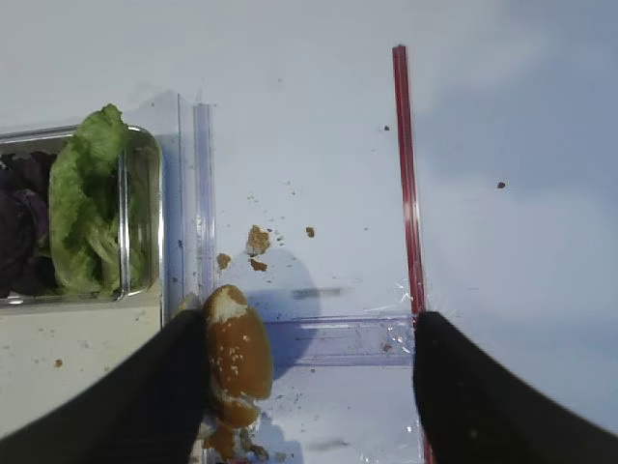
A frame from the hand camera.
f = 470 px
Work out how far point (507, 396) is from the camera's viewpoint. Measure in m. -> 0.079 meters
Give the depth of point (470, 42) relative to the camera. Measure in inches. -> 14.5 inches
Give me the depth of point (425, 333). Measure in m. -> 0.109 meters
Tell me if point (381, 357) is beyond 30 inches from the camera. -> No
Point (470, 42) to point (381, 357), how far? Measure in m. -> 0.252 meters
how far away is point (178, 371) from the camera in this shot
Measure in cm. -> 9.6 centimeters
